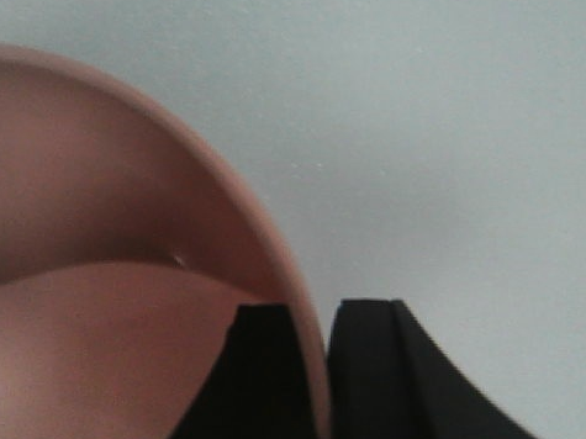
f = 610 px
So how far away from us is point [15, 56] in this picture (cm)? 22.0 centimeters
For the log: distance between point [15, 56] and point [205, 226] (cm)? 11.7 centimeters
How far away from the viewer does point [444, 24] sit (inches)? 8.6 inches
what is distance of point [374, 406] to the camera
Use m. 0.089 meters
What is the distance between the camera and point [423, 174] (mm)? 215 millimeters
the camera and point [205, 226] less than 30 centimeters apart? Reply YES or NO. YES
